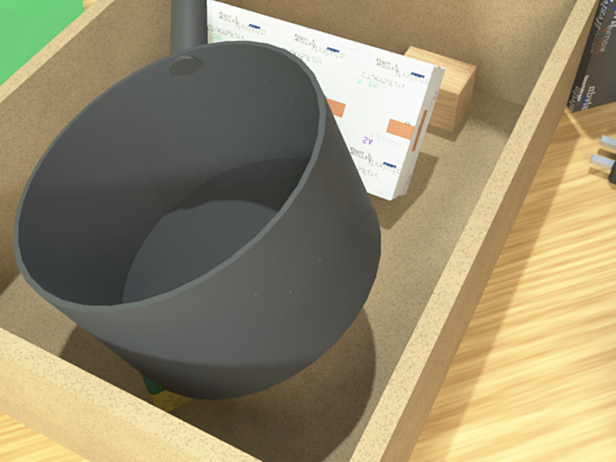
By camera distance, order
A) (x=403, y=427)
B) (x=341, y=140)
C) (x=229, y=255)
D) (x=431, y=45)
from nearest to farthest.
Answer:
1. (x=403, y=427)
2. (x=341, y=140)
3. (x=229, y=255)
4. (x=431, y=45)

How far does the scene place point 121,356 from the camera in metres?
0.371

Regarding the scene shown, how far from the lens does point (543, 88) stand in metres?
0.424

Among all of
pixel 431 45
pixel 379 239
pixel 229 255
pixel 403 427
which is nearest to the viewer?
pixel 403 427

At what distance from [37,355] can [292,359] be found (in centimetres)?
11.8

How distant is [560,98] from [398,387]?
0.271 meters

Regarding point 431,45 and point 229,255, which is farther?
point 431,45

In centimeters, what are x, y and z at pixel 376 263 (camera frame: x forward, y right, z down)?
(38.7, 3.6, 1.7)

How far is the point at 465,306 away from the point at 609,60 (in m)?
0.263

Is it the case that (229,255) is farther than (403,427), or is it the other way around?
(229,255)

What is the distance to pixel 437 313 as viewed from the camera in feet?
1.098

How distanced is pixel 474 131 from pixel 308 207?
29.1 centimetres

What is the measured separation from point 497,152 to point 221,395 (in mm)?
297

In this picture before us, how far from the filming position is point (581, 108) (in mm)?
580

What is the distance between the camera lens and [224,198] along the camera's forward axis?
461mm

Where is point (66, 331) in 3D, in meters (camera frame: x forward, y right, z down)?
(0.473, -0.156, 0.065)

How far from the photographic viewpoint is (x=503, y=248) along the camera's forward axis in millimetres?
503

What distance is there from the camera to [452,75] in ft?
1.798

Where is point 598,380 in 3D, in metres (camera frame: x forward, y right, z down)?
(0.440, 0.175, 0.090)

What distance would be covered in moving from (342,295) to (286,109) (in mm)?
122

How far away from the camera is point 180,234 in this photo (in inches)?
17.98

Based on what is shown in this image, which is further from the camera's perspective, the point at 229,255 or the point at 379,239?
the point at 229,255

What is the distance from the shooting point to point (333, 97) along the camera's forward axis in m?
0.502
